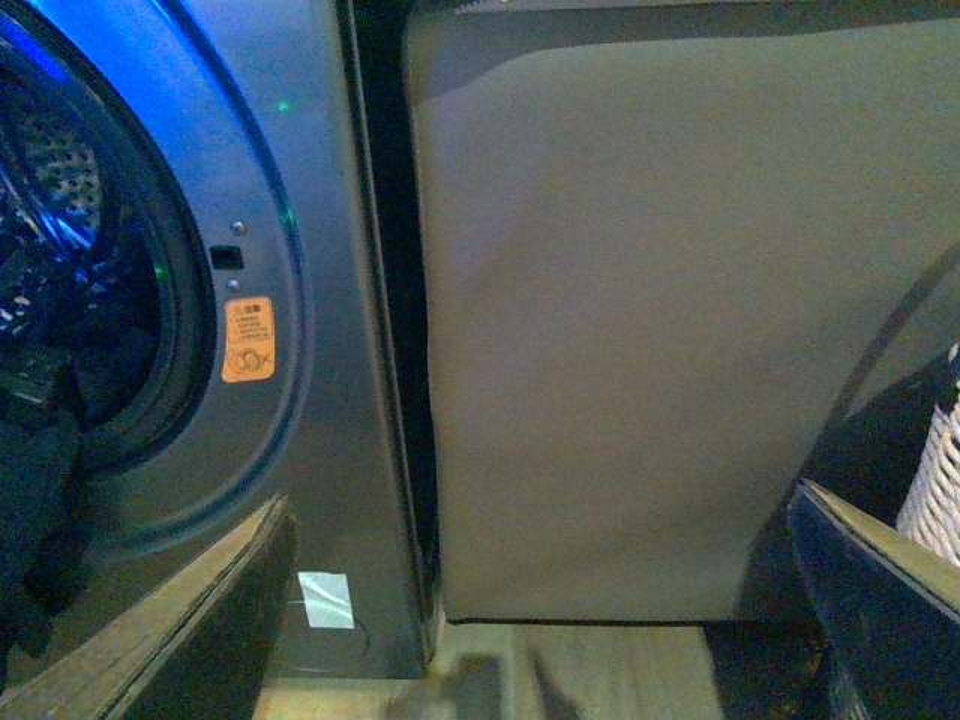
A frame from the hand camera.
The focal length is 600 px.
> If you stood behind the camera looking the way it points, which hand would be on the side of the washing machine at (191, 248): left or right?
Left.
> Where would you grab the washing machine at (191, 248), its right or left side, to pull it in toward the middle of the image?
Right.
